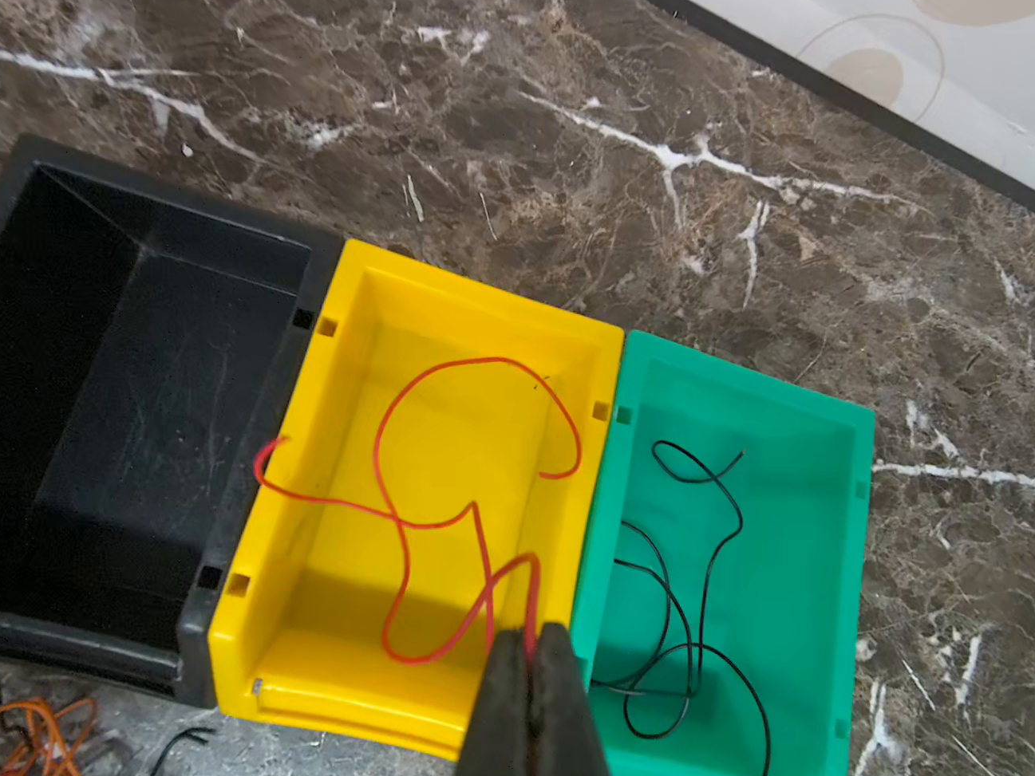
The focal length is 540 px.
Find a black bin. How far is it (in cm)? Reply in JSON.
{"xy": [29, 525], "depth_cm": 23.7}
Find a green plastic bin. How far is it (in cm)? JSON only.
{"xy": [784, 592], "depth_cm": 25.3}
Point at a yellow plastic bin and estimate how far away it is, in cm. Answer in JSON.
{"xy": [306, 668], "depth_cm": 21.8}
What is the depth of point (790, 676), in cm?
23.6
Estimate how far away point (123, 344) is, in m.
0.257
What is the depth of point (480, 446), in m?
0.280
